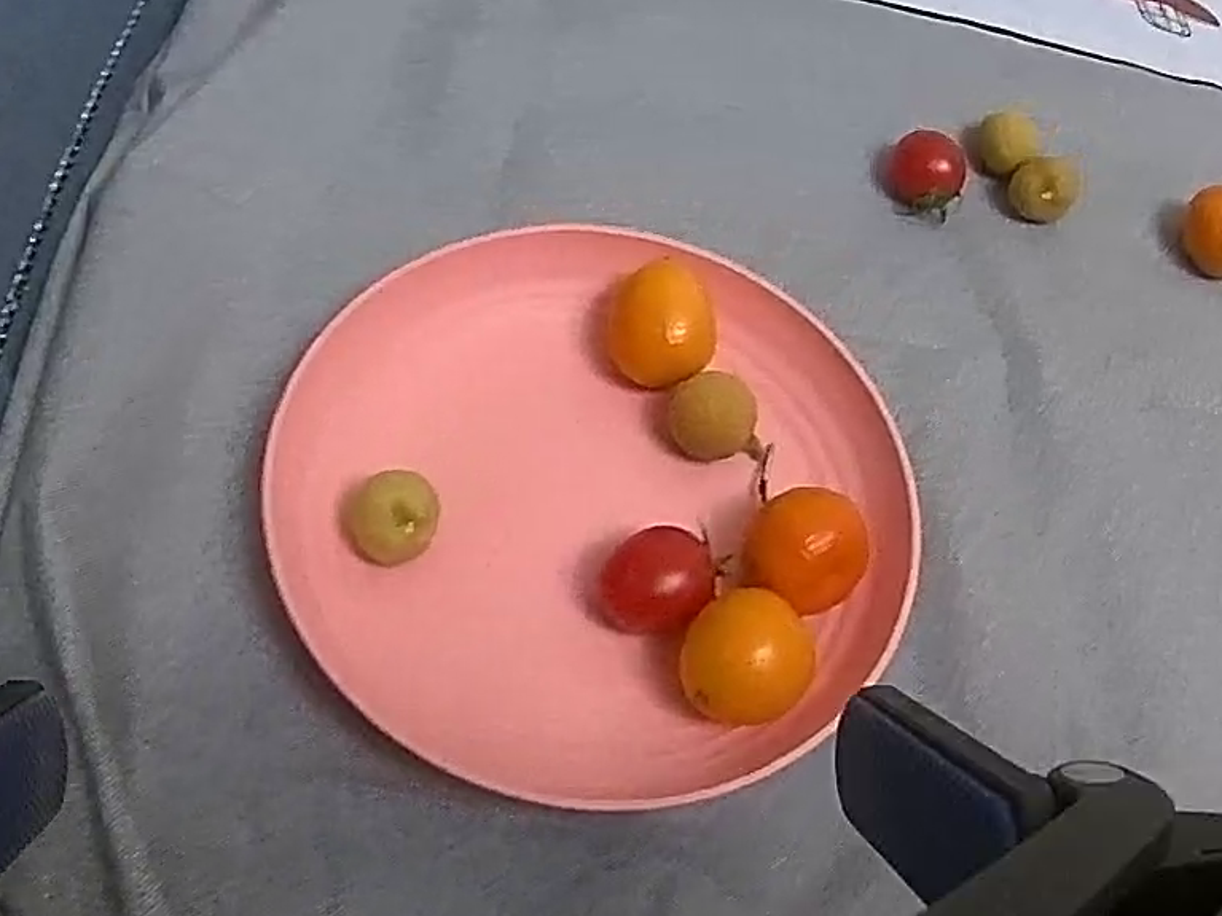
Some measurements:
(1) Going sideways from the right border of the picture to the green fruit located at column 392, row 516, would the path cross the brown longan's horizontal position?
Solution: Yes.
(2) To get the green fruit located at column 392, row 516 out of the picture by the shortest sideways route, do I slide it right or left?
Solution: Left.
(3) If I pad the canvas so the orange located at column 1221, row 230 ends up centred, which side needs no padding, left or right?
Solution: Left.
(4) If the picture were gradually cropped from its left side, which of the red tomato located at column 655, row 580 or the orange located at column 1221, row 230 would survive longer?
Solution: The orange.
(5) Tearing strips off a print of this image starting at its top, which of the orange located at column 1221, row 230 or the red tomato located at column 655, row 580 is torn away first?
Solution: The orange.
